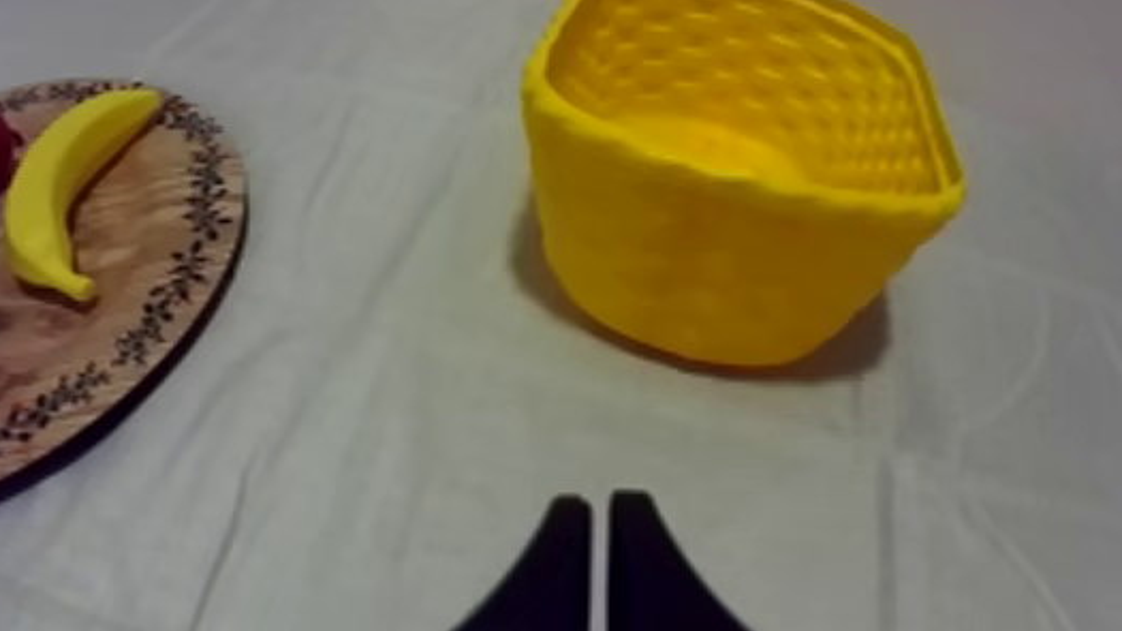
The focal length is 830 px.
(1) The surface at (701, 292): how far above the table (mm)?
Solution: 49 mm.
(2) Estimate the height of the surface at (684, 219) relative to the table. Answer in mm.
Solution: 84 mm.
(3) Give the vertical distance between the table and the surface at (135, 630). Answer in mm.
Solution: 0 mm.
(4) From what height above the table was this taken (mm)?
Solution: 260 mm.
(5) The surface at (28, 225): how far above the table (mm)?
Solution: 28 mm.
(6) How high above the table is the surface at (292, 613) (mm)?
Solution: 0 mm.
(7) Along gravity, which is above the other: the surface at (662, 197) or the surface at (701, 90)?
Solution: The surface at (662, 197).
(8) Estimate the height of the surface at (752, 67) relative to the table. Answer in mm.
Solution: 49 mm.
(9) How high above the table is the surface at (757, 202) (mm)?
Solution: 100 mm.
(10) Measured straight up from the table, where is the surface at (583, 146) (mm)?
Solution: 100 mm.
